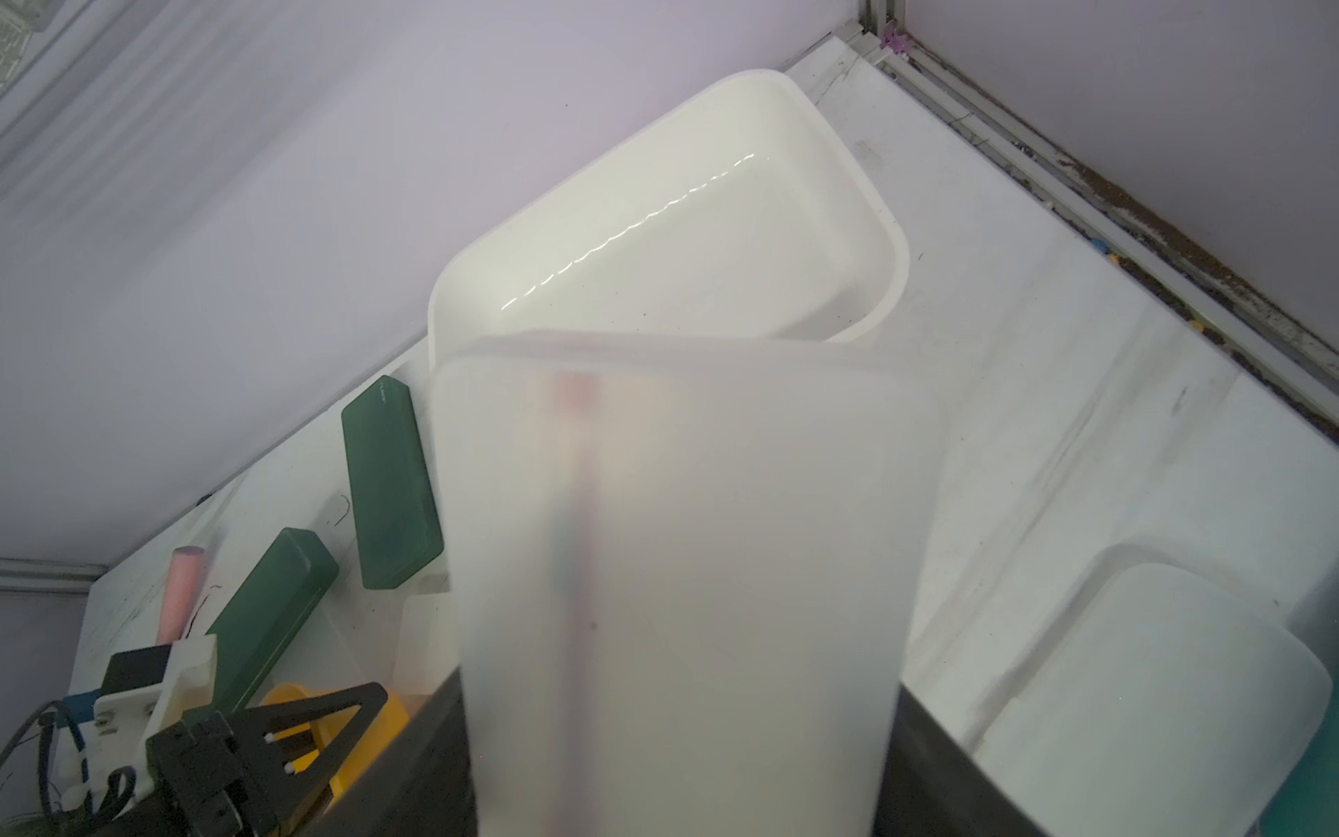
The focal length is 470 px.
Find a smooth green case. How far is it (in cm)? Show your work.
Location: (397, 527)
Edge pixels: (377, 380), (405, 580)
Span in the image = sqrt((405 - 377)^2 + (580 - 380)^2) = 202 px
True span ≈ 19.8 cm
Distance from the camera = focal length * true span / span in the image = 470 * 19.8 / 202 = 46.1 cm
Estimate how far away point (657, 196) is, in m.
0.43
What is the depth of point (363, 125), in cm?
39.1
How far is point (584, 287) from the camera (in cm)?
45.4
